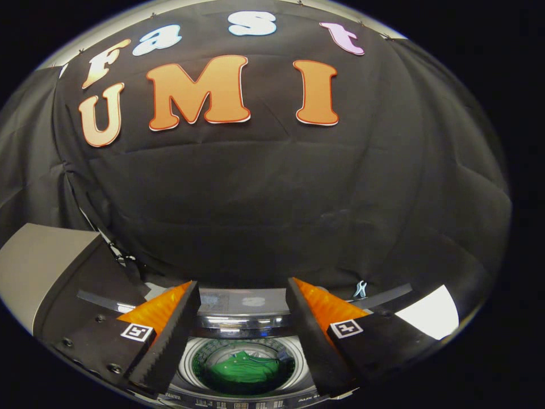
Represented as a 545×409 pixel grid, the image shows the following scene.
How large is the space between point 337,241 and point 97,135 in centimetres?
130.9

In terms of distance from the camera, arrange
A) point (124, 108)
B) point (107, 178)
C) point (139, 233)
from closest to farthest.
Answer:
1. point (124, 108)
2. point (107, 178)
3. point (139, 233)

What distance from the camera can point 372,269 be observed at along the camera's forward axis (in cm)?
95.0

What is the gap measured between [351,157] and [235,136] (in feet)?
1.514

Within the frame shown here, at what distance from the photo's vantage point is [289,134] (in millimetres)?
636

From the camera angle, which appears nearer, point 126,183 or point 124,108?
point 124,108

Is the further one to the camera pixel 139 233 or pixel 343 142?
pixel 139 233

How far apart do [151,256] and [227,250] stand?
500 mm

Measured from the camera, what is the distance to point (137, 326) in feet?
0.175

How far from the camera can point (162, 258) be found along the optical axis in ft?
2.862

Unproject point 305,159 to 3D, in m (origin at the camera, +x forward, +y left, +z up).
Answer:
(0.682, -0.130, 0.195)

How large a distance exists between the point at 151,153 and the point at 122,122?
23.4 centimetres

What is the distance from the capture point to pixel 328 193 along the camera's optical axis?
0.751m

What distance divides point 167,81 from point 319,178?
747mm

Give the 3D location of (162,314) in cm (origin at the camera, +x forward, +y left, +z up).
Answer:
(7.9, 6.3, -7.7)

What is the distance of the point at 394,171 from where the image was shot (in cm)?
71.0

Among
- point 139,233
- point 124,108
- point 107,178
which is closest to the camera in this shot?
point 124,108

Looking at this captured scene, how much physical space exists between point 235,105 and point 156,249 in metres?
0.890

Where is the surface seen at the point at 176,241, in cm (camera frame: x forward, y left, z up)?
(82.0, 47.1, -21.2)

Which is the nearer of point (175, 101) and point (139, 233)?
point (175, 101)

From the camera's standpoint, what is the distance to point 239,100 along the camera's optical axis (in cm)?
56.0

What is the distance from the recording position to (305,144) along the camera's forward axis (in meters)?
0.657

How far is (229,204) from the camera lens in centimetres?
74.0
